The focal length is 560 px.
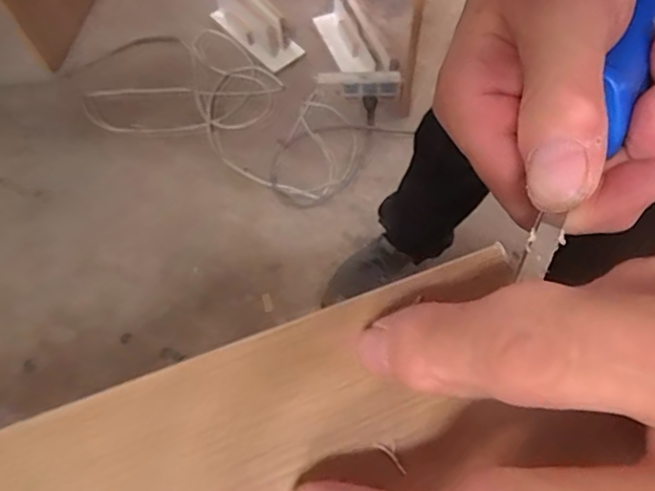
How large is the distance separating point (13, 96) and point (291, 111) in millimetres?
693

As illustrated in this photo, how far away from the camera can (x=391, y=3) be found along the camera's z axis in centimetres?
122.2

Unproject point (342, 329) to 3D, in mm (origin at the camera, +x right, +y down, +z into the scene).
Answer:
(5, 21, 146)

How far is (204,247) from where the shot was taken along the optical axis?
117.1cm

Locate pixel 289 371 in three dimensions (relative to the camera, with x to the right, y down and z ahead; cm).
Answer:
(-0.8, 3.0, 14.2)

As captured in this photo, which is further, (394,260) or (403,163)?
(403,163)

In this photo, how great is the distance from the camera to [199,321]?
3.300 feet

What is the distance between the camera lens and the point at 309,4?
1.328m

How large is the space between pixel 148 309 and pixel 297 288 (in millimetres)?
275

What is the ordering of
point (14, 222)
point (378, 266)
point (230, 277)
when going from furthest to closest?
point (14, 222) → point (230, 277) → point (378, 266)

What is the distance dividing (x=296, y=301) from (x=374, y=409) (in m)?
0.914

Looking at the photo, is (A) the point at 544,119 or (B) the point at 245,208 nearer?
(A) the point at 544,119

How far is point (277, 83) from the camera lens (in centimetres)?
126.8

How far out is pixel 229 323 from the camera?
1003 millimetres

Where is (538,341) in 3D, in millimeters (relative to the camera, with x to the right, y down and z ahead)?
(39, 17, 100)

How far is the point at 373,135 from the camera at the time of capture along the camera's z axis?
46.91 inches

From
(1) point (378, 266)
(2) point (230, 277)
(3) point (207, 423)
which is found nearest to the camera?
(3) point (207, 423)

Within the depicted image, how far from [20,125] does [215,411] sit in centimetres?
144.5

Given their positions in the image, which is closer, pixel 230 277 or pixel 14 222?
pixel 230 277

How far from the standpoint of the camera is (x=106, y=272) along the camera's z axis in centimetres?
114.0

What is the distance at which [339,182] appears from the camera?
46.33 inches

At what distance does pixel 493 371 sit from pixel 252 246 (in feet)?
3.504

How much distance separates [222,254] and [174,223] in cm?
13.2
